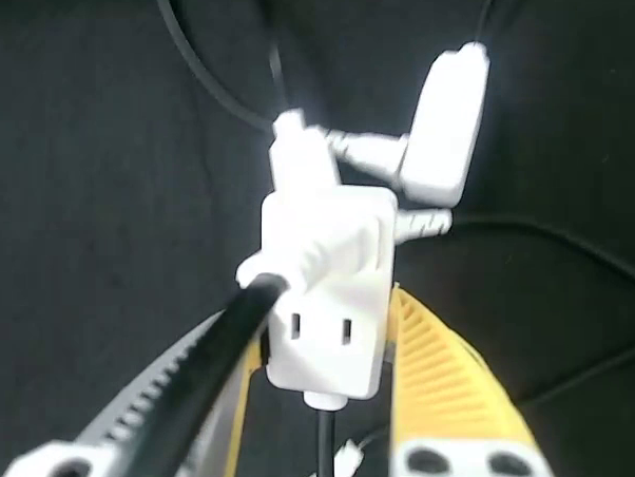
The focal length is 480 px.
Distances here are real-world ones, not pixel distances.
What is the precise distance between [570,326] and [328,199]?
11.8 cm

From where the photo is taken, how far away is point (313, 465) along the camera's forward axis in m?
0.19

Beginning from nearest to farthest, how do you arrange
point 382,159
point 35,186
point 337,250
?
point 337,250 → point 382,159 → point 35,186

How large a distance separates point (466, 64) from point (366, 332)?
0.345 ft

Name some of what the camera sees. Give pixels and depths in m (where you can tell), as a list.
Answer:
- white plug [309, 244]
- white outlet socket [332, 339]: 0.115 m

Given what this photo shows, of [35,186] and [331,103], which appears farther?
[35,186]

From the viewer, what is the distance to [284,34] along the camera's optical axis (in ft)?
0.68

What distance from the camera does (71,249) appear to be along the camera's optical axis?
0.21 metres

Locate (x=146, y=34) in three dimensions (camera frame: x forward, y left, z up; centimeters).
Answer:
(21.8, 7.9, 9.4)

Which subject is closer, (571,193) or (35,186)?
(571,193)

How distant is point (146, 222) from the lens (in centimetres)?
20.9

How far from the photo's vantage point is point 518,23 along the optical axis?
18.9cm

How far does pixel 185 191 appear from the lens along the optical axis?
0.681ft

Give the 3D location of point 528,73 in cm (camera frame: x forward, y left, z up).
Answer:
(18.7, -8.1, 6.3)

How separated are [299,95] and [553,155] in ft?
0.34

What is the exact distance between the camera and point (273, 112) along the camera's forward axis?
0.20 metres

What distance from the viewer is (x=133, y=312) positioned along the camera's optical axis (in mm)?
207

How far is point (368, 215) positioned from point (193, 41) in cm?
14.9
